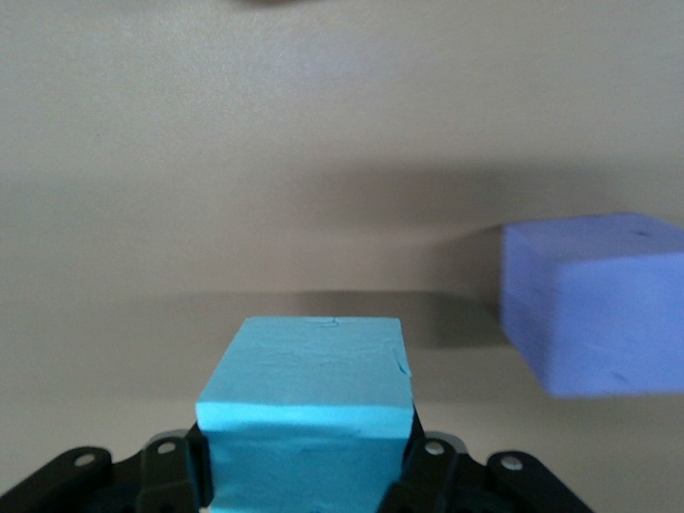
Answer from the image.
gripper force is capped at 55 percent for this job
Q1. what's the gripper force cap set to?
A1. 55 percent

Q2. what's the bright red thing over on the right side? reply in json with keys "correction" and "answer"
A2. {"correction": "the thing on the right isn't red, it's purple-blue", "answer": "a block"}

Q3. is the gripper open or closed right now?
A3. closed around a light blue block

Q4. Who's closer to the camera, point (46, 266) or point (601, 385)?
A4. point (601, 385)

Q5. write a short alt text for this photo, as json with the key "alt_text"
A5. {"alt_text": "a black gripper holding a light blue block, with a purple-blue block to the right on a plain greyish surface"}

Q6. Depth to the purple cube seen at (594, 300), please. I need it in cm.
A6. 15.8

